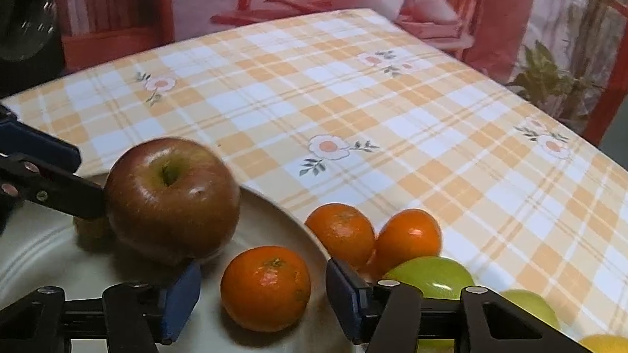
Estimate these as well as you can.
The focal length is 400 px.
In a per-half count of items, which half's total, left or right, does the plate at <37, 250> not add to?
=> right
Swinging the camera right or left: which one points it more at the dark apple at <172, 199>?
=> left
